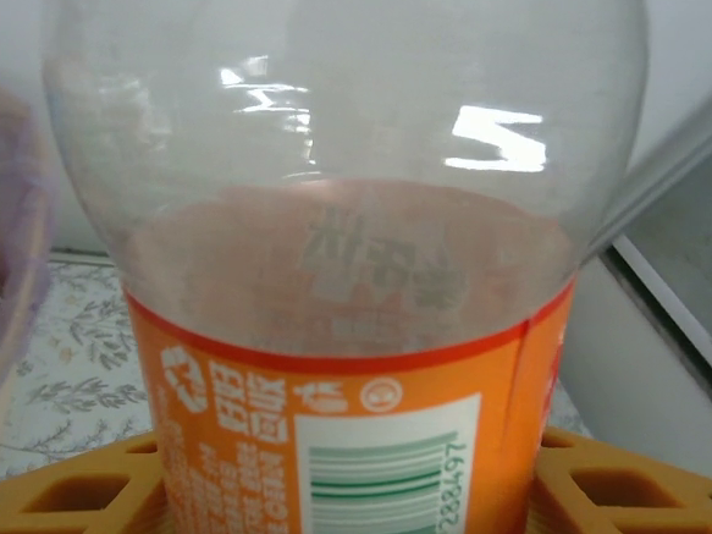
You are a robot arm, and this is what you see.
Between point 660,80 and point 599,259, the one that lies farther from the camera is point 599,259.
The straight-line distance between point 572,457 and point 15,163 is 0.285 m.
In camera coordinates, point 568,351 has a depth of 1.000 m.
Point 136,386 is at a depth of 0.497 m.
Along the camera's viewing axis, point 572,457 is 0.075 m out.
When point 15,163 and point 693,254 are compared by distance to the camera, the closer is point 15,163.
